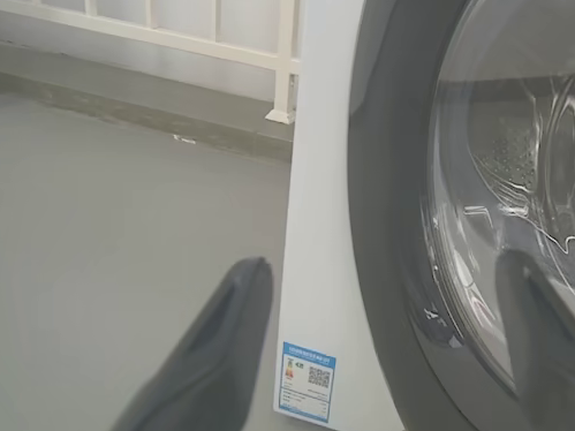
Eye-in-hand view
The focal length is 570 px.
the point at (220,237) depth from viewpoint = 116.7 centimetres.
real distance the point at (220,237) to the point at (260,171) = 35.1 centimetres.
the point at (76,236) camera depth = 114.3 centimetres.
